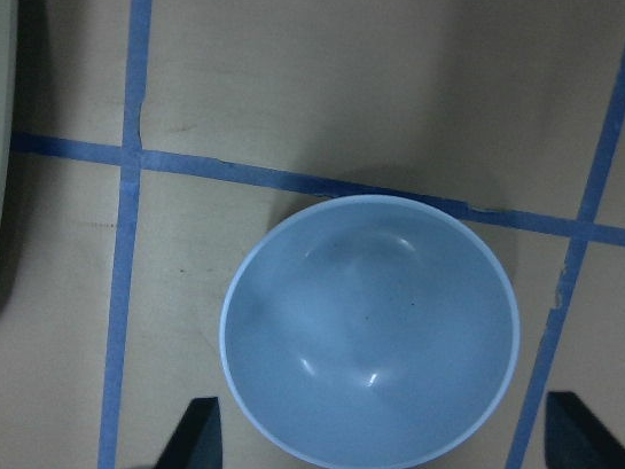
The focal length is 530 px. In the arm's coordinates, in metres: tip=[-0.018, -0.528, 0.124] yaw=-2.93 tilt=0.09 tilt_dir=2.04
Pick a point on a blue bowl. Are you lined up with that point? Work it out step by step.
Blue bowl: at (369, 325)
Going straight down, the gripper lands at: (356, 275)
Gap right in the image ≈ 0.007 m
Gap up in the image ≈ -0.030 m
Image right, in the arm's axes = (cos(yaw), sin(yaw)) = (cos(-2.93), sin(-2.93)) = (-0.978, -0.210)
Image up, in the arm's axes = (-sin(yaw), cos(yaw)) = (0.210, -0.978)
Move = gap right * image right + gap up * image up = 0.007 * (-0.978, -0.210) + (-0.030) * (0.210, -0.978) = (-0.013, 0.028) m
New position = tip + move = (-0.018, -0.528) + (-0.013, 0.028) = (-0.031, -0.500) m
Length of the move = sqrt((-0.013)^2 + 0.028^2) = 0.031 m
Lined up (within 0.02 m)? 0.031 >= 0.02, so no
